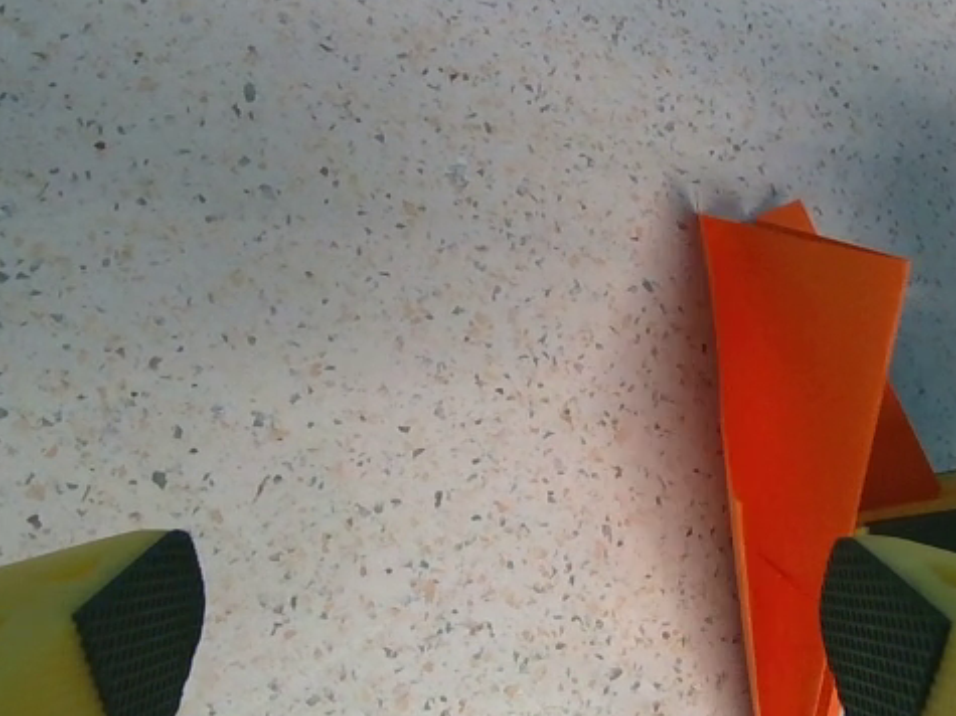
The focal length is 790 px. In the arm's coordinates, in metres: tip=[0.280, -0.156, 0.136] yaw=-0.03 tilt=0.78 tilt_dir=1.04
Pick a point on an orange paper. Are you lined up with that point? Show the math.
Orange paper: at (818, 439)
Where the gripper would land if it went straight down: (306, 501)
Gap right in the picture ≈ 0.129 m
Gap up in the picture ≈ 0.017 m
Picture right, in the arm's axes = (cos(yaw), sin(yaw)) = (cos(-0.03), sin(-0.03)) = (1.000, -0.030)
Picture up, in the arm's axes = (-sin(yaw), cos(yaw)) = (0.030, 1.000)
Move = gap right · picture right + gap up · picture up = 0.129 · (1.000, -0.030) + 0.017 · (0.030, 1.000) = (0.130, 0.013) m
New position = tip + move = (0.280, -0.156) + (0.130, 0.013) = (0.410, -0.143) m
Length of the move = √(0.130² + 0.013²) = 0.131 m
Lined up (within 0.02 m)? 0.131 ≥ 0.02, so no
